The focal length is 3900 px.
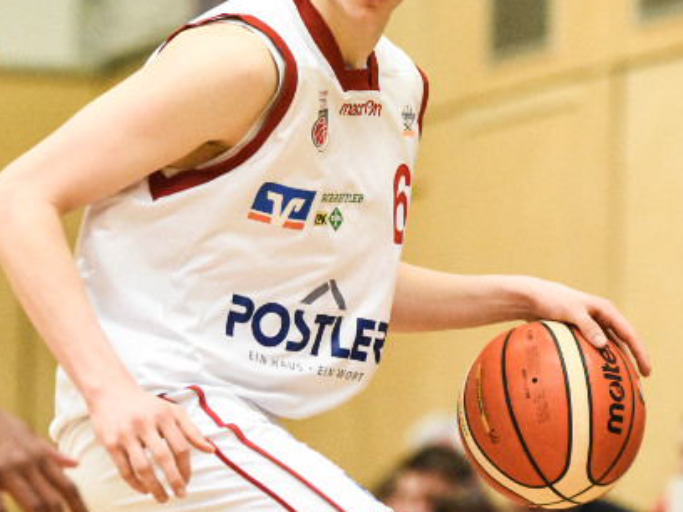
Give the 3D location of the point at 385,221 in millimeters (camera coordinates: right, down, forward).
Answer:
(77, -60, 6778)

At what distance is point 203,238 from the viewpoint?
6.39 meters

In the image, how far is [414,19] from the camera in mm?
21218

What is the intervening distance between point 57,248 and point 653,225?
40.1 feet

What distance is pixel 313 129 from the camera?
6544 millimetres

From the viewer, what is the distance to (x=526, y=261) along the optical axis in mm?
19401

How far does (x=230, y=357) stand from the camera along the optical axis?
251 inches

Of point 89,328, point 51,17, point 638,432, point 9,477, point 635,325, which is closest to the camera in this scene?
point 9,477

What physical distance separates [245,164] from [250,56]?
210 mm

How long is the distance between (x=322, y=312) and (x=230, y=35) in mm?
525

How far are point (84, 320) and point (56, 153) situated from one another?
30cm

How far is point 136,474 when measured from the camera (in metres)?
5.67

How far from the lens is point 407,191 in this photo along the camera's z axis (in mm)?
6988

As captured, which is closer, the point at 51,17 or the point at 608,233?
the point at 608,233

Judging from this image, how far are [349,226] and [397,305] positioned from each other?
76 cm

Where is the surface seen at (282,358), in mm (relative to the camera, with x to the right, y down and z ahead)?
(-99, 171, 6472)

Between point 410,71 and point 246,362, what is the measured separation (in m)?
0.95

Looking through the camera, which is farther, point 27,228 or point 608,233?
point 608,233

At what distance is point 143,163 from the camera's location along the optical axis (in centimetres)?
607

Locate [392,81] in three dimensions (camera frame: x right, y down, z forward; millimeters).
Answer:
(92, -315, 7032)

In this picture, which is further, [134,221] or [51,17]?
[51,17]

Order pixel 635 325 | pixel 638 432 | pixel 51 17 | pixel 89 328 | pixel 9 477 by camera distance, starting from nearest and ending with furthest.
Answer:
pixel 9 477, pixel 89 328, pixel 638 432, pixel 635 325, pixel 51 17

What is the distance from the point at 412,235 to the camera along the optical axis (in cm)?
2119
